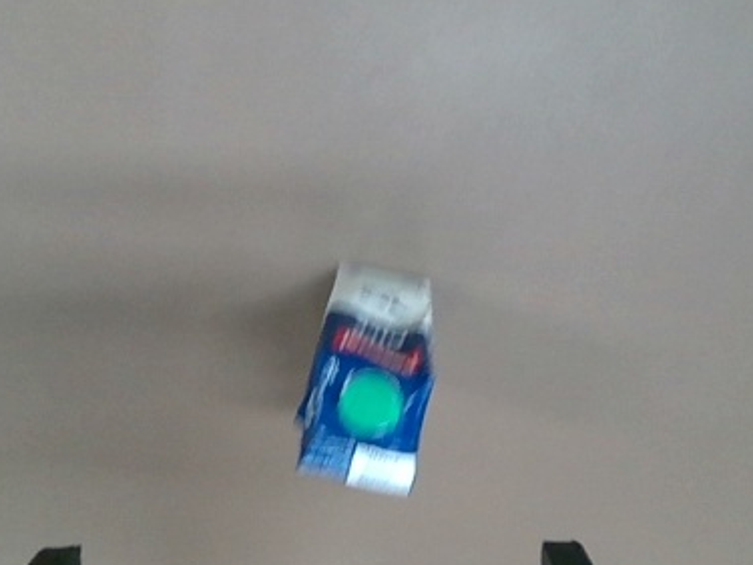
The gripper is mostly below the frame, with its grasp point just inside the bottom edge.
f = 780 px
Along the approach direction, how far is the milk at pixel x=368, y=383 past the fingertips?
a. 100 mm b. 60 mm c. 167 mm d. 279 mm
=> d. 279 mm
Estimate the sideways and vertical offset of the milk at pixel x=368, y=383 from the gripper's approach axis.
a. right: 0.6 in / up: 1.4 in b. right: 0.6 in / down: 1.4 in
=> b. right: 0.6 in / down: 1.4 in
